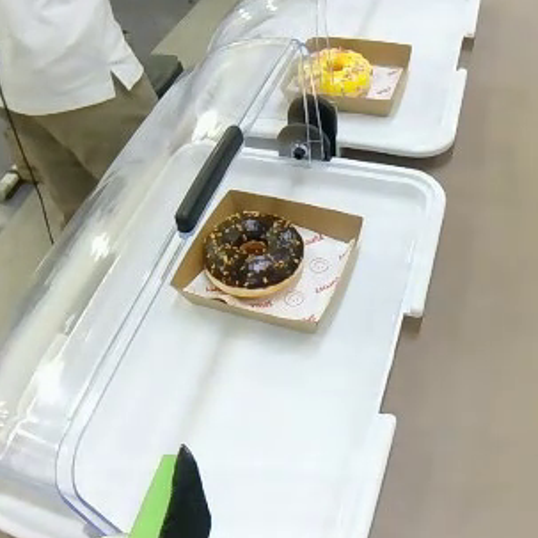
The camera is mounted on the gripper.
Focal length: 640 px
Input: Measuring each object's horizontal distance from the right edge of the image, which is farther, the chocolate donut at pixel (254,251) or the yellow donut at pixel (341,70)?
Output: The chocolate donut
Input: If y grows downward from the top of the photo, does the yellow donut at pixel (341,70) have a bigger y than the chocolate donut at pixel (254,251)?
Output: No
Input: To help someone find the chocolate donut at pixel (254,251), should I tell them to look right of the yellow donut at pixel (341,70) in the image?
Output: No
